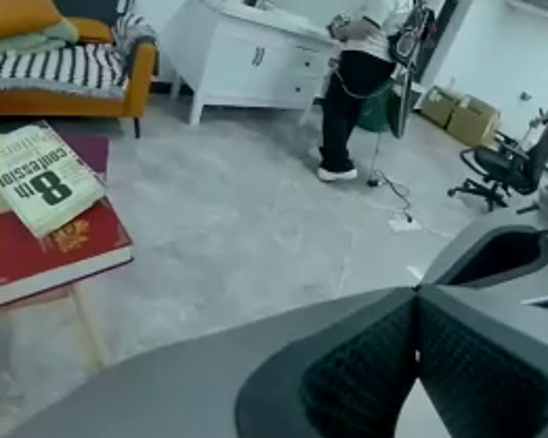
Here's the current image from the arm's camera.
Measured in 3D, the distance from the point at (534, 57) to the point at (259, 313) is 4.8m.
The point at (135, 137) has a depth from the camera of 1.9m.
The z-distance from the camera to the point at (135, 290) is 1.2m.
